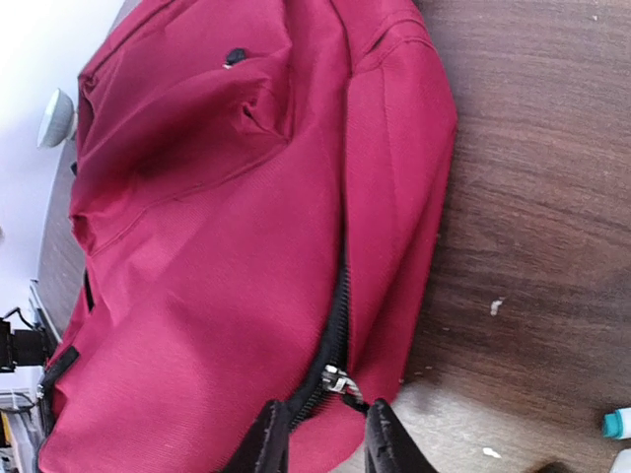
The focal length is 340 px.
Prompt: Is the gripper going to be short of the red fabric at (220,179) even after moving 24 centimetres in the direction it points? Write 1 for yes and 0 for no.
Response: 0

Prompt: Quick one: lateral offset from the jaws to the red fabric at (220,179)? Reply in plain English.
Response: I'd say 5.4 centimetres left.

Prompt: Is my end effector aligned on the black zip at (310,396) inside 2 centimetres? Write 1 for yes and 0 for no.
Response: 1

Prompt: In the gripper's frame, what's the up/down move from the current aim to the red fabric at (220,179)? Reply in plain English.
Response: Moving 4.6 centimetres up aligns it.

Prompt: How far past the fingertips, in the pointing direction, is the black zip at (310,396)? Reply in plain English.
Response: That'd be 1.1 centimetres.

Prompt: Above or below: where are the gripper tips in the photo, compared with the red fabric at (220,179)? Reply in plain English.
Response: The gripper tips appear below the red fabric at (220,179) in the photo.

